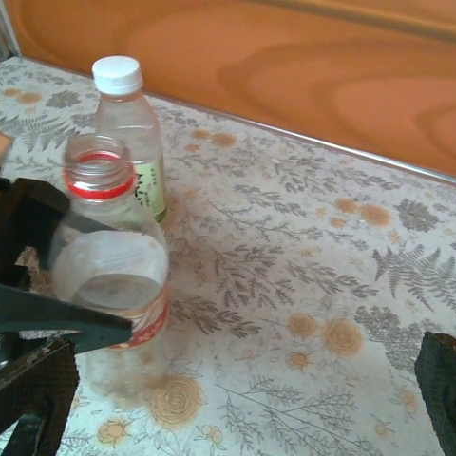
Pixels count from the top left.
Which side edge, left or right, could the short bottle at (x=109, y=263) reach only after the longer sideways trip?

right

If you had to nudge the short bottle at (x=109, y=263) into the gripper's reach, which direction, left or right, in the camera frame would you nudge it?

right

